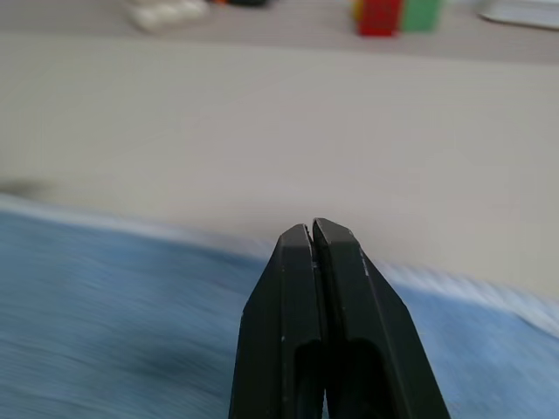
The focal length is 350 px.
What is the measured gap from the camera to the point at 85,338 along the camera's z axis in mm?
119

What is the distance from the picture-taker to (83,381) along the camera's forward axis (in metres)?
0.109

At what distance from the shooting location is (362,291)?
6.5 cm

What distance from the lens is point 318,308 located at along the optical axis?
0.064 meters

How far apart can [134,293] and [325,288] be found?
0.089m

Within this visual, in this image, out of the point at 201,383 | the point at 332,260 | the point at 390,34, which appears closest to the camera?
the point at 332,260

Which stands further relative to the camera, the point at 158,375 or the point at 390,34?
the point at 390,34

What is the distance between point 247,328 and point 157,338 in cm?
7.0

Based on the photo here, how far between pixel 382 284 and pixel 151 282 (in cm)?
9.6

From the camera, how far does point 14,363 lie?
11.4 centimetres

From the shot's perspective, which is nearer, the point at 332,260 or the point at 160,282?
the point at 332,260

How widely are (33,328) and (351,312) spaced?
0.121m

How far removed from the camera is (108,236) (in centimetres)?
15.6

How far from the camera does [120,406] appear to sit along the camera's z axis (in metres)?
0.104

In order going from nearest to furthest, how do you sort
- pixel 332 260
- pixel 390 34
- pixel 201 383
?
pixel 332 260 → pixel 201 383 → pixel 390 34

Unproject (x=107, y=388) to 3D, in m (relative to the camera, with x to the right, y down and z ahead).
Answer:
(-0.053, 0.056, 0.107)

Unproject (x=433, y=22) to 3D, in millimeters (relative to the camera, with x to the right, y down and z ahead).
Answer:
(163, -196, 360)

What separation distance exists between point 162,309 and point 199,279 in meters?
0.017

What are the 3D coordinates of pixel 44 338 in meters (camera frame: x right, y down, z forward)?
(-0.082, 0.045, 0.120)

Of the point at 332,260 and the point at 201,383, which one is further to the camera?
the point at 201,383

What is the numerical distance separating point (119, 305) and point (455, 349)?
0.389 feet

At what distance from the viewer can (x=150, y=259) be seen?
143 mm

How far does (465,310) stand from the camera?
12.3cm
